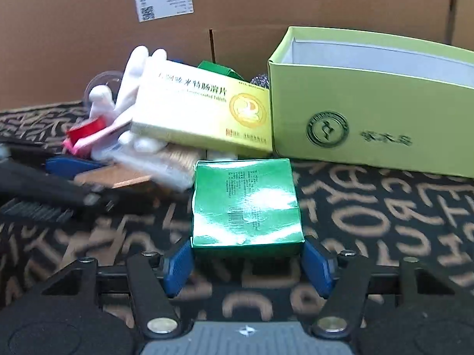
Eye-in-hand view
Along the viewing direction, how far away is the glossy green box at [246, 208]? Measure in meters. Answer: 0.139 m
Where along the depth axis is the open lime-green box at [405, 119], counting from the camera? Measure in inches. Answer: 7.9 in
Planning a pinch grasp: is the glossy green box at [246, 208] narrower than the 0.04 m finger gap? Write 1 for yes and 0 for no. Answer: 0
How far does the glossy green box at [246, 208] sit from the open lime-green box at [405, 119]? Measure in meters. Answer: 0.153 m
